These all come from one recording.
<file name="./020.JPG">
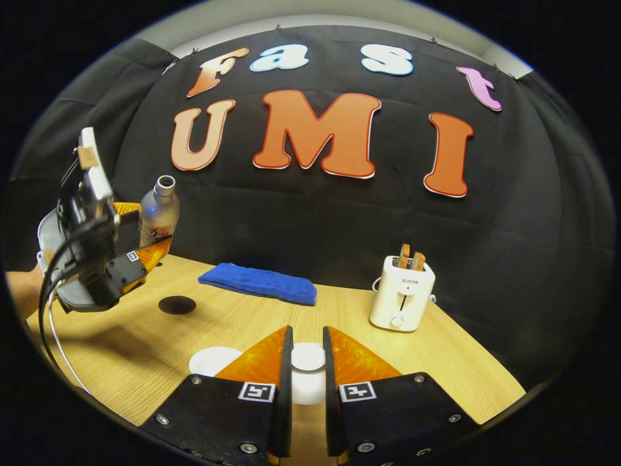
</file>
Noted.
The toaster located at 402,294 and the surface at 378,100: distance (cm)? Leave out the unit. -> 60.5
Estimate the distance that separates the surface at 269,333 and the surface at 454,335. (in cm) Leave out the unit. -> 41.6
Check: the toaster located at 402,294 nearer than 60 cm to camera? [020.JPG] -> yes
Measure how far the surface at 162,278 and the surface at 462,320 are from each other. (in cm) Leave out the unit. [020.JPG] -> 102.0
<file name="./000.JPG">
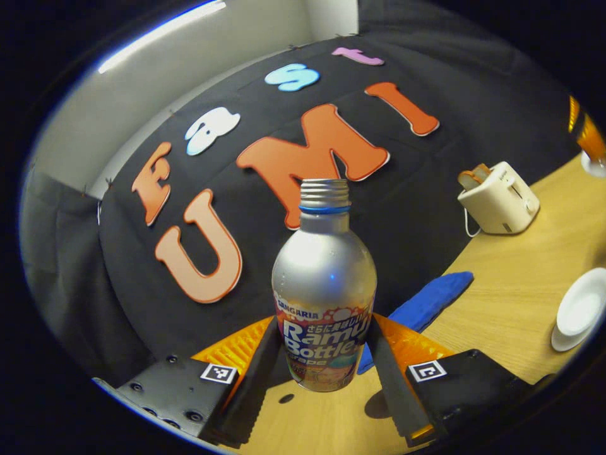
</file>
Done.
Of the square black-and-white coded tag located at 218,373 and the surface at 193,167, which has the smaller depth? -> square black-and-white coded tag located at 218,373
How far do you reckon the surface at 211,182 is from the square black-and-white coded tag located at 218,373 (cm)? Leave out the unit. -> 50.7
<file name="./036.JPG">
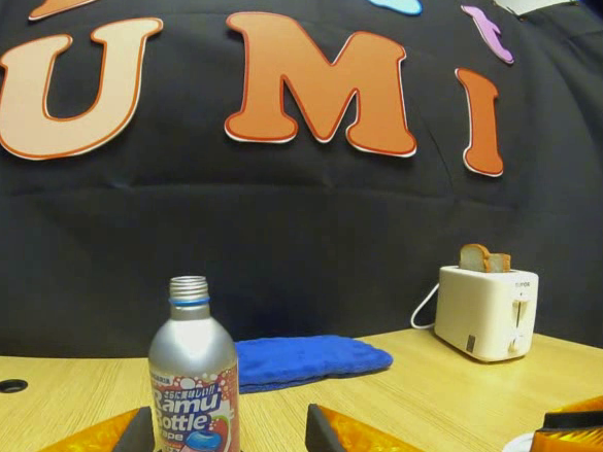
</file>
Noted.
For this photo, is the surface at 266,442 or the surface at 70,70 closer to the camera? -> surface at 266,442
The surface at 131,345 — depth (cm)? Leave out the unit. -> 40.3
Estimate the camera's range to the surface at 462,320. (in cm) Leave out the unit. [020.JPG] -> 51.2
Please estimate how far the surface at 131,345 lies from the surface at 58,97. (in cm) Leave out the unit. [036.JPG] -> 43.1
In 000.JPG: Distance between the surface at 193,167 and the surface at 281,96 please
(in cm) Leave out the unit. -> 37.0
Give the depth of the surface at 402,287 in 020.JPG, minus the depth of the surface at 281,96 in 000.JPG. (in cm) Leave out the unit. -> -14.3
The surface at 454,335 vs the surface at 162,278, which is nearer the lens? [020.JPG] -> surface at 454,335
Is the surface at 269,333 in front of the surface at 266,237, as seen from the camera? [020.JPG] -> yes
